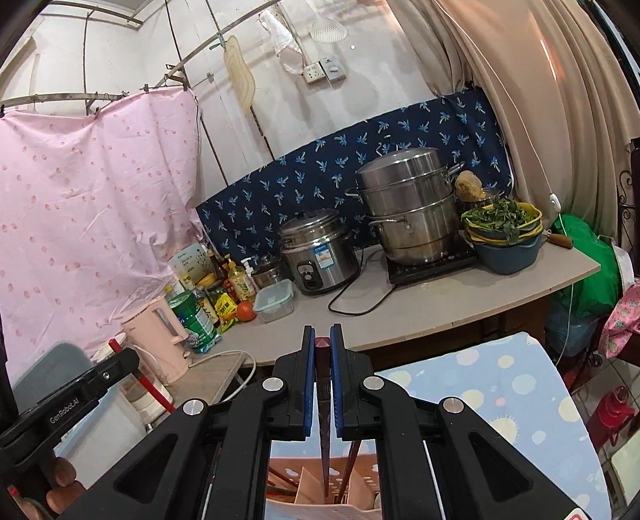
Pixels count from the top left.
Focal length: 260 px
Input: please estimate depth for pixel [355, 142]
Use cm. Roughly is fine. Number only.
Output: 95
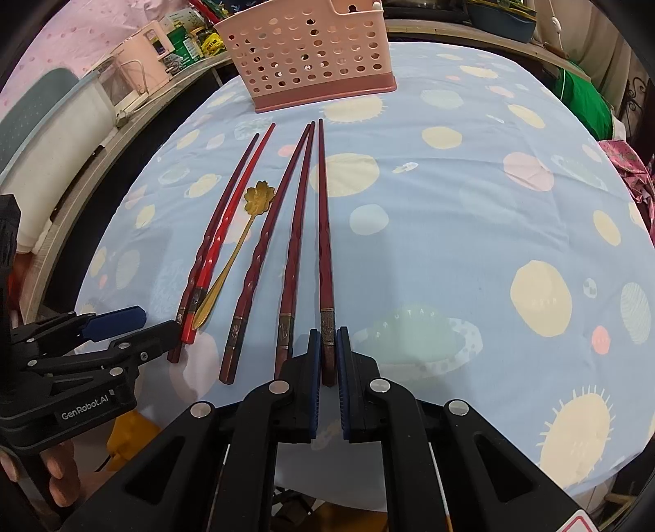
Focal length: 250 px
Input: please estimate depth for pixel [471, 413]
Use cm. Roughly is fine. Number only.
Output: 6
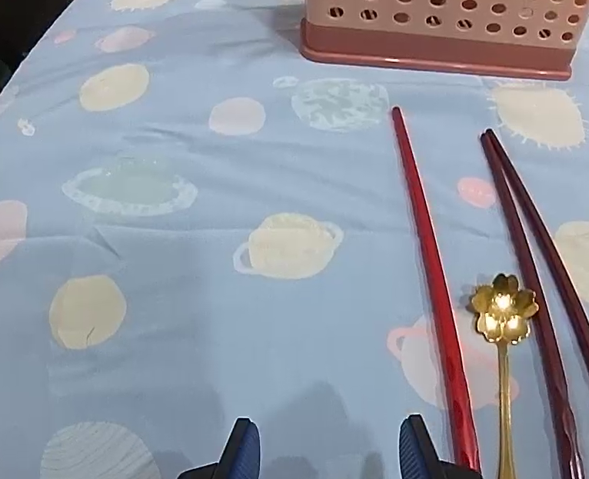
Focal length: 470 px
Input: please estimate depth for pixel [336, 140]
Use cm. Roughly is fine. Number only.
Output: 24
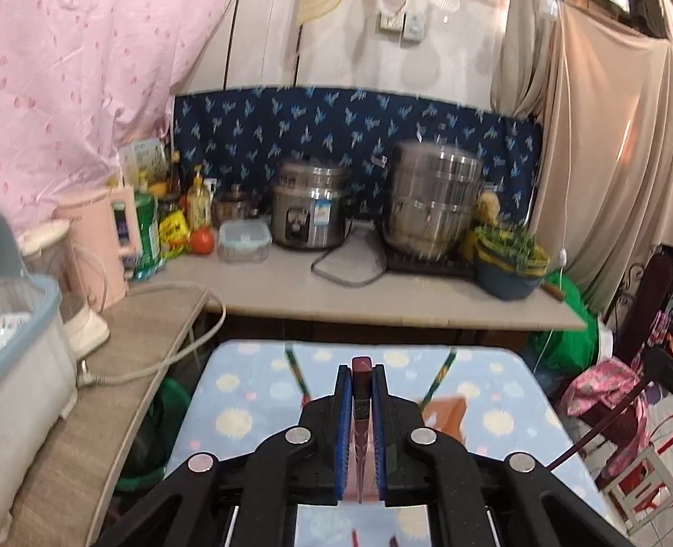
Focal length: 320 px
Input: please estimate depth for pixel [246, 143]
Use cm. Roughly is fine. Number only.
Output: 110
